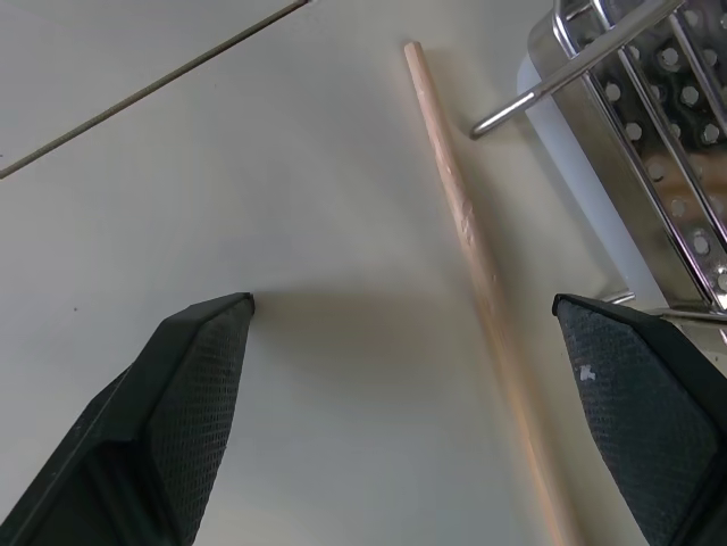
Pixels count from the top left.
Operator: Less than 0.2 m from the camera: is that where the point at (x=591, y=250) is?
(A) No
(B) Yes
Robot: (B)
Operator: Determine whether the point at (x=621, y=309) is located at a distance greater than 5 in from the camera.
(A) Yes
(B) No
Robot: (B)
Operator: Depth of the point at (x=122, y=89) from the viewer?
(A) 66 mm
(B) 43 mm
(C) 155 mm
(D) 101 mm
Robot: (D)
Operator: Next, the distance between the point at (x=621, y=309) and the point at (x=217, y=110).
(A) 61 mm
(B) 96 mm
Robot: (B)
